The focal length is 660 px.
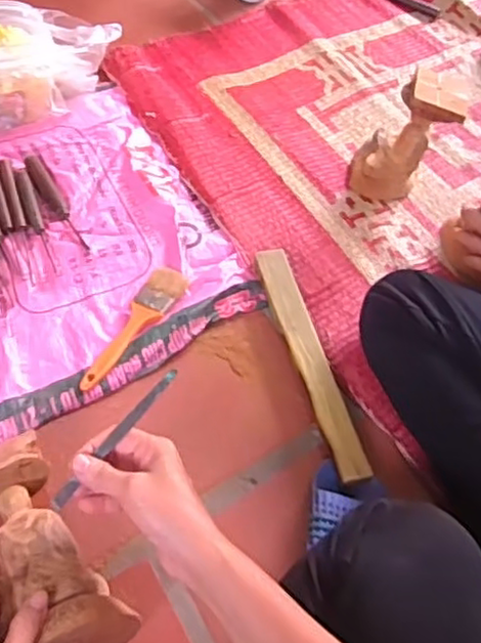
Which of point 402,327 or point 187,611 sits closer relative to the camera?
point 187,611

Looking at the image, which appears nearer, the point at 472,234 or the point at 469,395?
the point at 469,395

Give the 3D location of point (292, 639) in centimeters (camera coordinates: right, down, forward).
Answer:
(3.2, 20.3, 48.2)

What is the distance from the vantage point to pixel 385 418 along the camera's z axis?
2.492 ft

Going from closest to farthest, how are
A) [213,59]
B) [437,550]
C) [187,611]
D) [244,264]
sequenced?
[437,550] → [187,611] → [244,264] → [213,59]

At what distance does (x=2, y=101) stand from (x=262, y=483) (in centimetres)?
59.2

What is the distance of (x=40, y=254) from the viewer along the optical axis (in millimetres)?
791

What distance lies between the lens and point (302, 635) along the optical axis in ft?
1.585

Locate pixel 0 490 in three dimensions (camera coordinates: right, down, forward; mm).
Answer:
(-213, 146, 608)

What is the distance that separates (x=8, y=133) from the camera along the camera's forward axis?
2.907 ft

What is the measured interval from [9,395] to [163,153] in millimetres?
398

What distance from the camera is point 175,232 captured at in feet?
2.727

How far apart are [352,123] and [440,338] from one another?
46.6cm

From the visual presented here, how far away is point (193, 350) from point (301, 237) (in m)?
0.222

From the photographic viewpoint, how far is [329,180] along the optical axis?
0.931m

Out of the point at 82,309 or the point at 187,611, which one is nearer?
the point at 187,611

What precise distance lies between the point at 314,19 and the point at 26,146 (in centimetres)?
60.8

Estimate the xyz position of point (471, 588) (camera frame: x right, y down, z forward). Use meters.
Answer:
(0.173, 0.196, 0.559)

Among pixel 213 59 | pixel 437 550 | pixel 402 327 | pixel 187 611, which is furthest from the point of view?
pixel 213 59

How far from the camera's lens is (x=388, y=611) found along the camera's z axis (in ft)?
1.726

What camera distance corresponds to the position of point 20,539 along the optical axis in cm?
57.3

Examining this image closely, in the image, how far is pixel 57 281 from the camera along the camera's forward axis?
77.9cm

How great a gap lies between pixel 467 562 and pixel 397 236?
44.3cm
